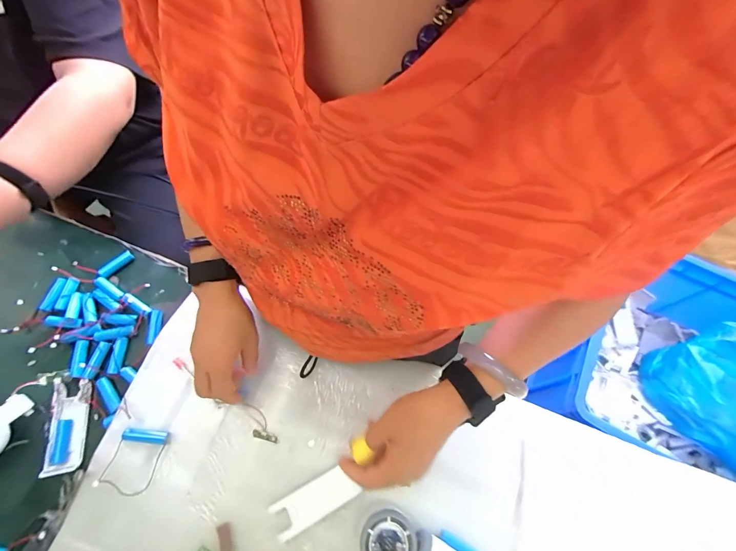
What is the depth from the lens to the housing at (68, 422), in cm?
41.5
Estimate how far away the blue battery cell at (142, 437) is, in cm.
39.8
